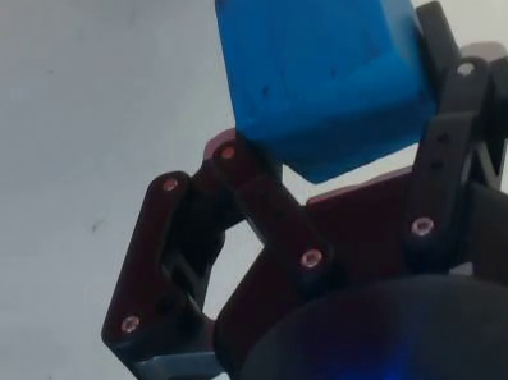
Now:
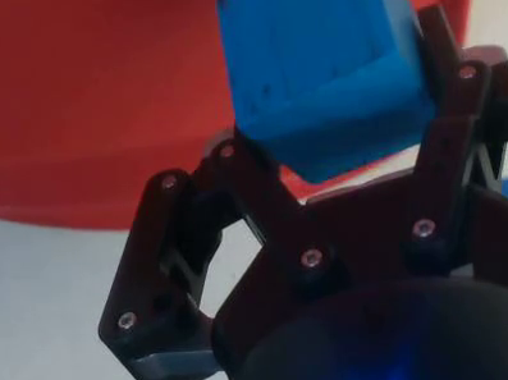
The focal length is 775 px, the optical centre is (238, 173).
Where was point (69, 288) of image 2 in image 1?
out of view
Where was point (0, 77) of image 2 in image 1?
out of view
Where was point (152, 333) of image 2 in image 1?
moved
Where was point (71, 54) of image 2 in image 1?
out of view
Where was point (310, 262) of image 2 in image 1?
moved
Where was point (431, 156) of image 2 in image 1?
on the gripper
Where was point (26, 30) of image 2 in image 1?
out of view
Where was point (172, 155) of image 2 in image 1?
out of view
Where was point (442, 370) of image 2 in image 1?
on the gripper
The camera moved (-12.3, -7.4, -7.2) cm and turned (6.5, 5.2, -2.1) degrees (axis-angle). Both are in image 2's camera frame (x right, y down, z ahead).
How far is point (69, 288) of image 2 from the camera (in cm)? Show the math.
Same point in image 1: out of view, so can't triangulate
Depth ≈ 46.4 cm
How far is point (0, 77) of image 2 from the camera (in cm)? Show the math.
Same point in image 1: out of view, so can't triangulate
Depth ≈ 35.3 cm
